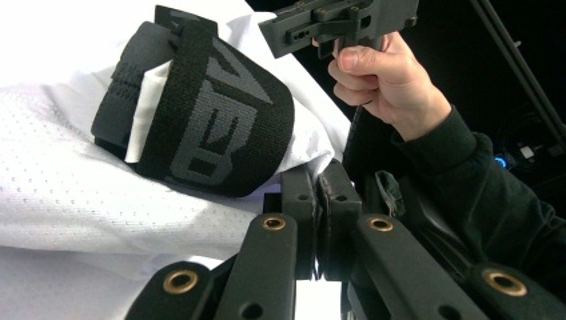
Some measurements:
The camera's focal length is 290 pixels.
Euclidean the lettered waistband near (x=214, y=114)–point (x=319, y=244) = 48 mm
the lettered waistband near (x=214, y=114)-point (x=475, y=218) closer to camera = the lettered waistband near (x=214, y=114)
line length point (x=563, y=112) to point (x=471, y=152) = 1069 mm
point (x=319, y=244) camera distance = 84 mm
